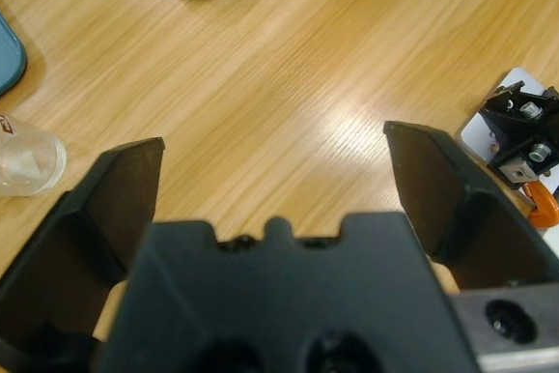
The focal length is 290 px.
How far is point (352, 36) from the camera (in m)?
0.310
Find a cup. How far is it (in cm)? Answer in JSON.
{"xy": [5, 157], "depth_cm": 20.9}
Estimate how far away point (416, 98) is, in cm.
30.2
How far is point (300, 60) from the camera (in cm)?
30.4
